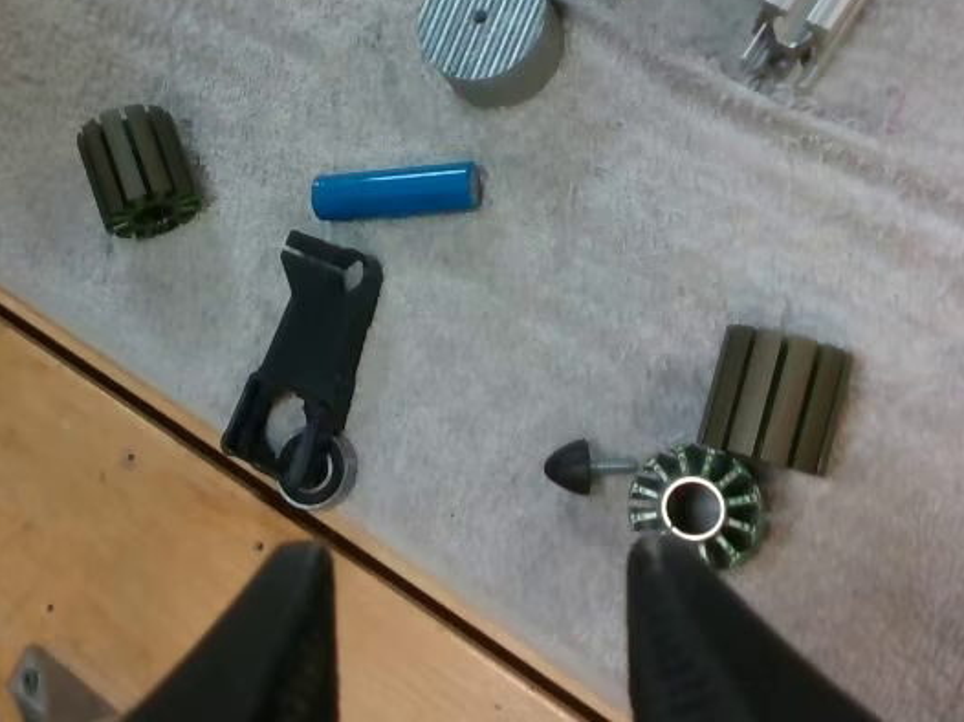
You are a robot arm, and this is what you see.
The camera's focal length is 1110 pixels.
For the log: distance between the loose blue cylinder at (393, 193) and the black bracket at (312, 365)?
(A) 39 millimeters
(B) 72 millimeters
(B) 72 millimeters
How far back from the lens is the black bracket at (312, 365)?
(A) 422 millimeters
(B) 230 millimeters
(A) 422 millimeters
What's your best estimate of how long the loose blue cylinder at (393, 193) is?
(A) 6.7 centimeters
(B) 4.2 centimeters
(A) 6.7 centimeters
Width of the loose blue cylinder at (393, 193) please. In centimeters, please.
1.8 centimeters
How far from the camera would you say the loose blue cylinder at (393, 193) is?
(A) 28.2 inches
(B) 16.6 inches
(B) 16.6 inches
